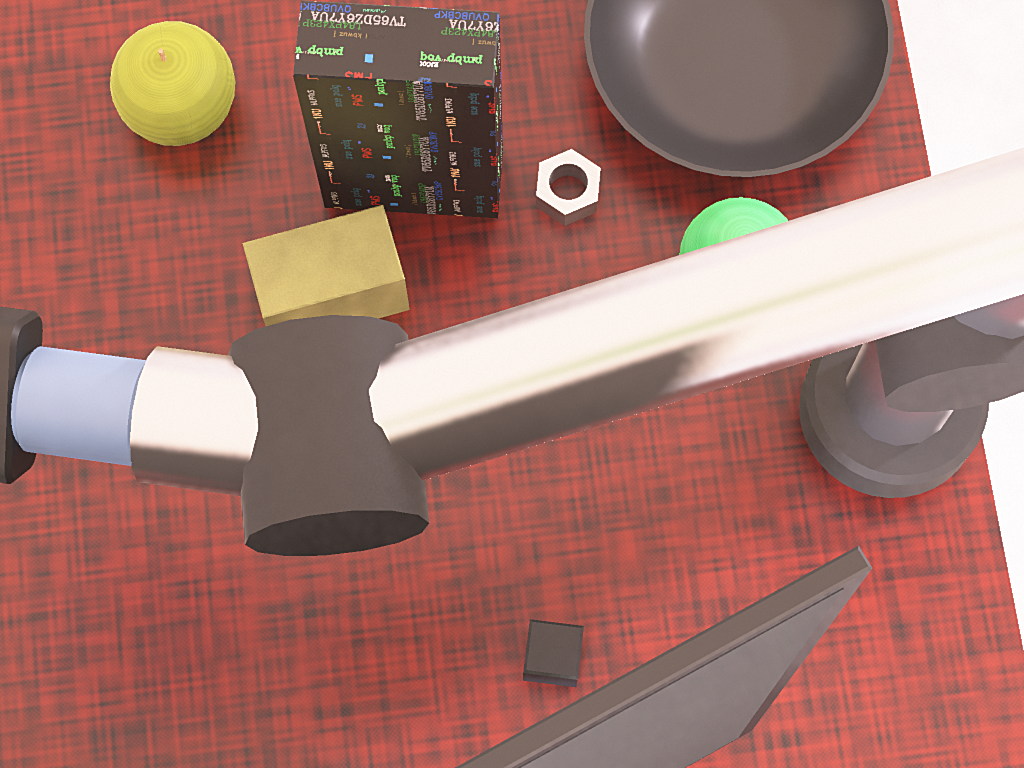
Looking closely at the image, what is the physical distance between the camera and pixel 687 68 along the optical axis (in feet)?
3.865

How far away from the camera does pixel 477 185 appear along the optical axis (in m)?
1.115

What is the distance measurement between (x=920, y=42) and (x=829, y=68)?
0.976m

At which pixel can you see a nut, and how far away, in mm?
(568, 168), 1155 mm

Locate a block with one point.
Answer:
[553, 653]

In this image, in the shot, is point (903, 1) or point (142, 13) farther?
point (903, 1)

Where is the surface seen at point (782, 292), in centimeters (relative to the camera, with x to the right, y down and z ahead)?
(10.0, -3.4, 80.9)

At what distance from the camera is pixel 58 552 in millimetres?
1108

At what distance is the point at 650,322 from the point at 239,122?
0.430 meters

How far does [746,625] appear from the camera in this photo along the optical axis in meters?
0.654

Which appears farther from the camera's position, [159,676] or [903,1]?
[903,1]

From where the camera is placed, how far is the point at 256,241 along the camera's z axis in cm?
110.2

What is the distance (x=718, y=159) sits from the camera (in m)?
1.147

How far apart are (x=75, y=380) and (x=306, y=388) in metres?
0.093

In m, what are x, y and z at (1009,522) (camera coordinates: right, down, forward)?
(0.448, 0.125, 1.973)

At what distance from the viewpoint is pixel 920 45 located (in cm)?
210.8

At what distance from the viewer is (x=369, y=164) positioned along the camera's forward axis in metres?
1.097

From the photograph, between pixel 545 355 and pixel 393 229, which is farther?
pixel 393 229

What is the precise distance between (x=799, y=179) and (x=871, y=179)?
3.8 cm
